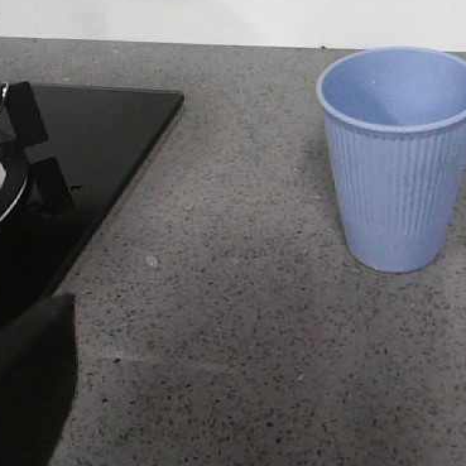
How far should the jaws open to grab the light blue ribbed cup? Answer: About 2.7 inches.
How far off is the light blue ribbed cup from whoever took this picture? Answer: About 13.4 inches.
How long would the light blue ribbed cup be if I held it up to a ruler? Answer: About 4.7 inches.
